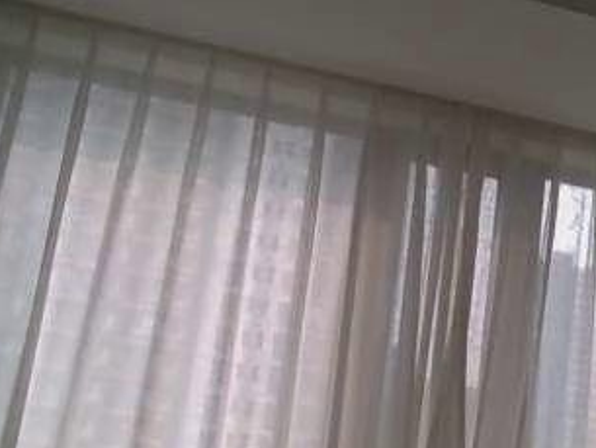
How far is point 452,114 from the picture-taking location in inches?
109.15

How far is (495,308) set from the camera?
8.629 ft

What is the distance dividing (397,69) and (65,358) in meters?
1.347

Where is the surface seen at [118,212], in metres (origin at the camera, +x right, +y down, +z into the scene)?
(-0.555, -0.033, 2.528)

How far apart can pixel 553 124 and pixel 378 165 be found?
631 mm

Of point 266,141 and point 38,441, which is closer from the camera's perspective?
point 38,441

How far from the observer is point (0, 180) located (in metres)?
2.518

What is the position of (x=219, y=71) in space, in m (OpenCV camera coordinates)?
(-0.252, -0.508, 2.698)

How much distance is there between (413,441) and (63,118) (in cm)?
152.4

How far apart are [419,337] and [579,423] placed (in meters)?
0.658

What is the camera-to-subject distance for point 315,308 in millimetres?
2530

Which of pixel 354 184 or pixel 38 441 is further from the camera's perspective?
pixel 354 184

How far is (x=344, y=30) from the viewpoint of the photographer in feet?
7.434

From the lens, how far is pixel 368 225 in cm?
262.8

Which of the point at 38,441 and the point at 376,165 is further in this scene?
the point at 376,165

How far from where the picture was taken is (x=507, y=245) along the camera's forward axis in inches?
106.22

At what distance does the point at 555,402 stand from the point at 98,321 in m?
1.540

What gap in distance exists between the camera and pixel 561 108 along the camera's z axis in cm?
248.3

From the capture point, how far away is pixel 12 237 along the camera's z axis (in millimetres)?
2475

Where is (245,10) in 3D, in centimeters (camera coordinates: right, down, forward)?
(-14.0, -59.9, 227.0)

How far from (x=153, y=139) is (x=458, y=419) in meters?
1.355
